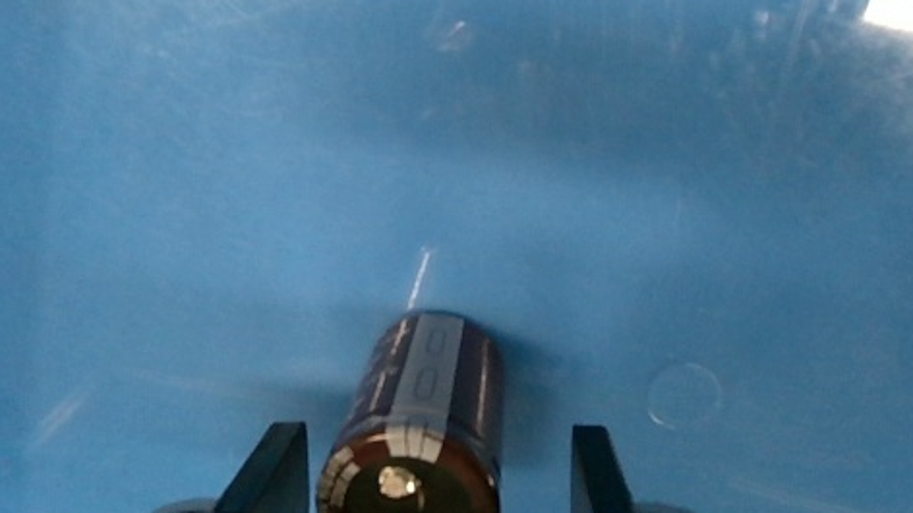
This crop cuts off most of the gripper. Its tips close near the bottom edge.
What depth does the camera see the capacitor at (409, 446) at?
11.8 cm
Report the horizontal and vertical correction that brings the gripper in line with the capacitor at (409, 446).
0.1 cm to the left and 2.8 cm up
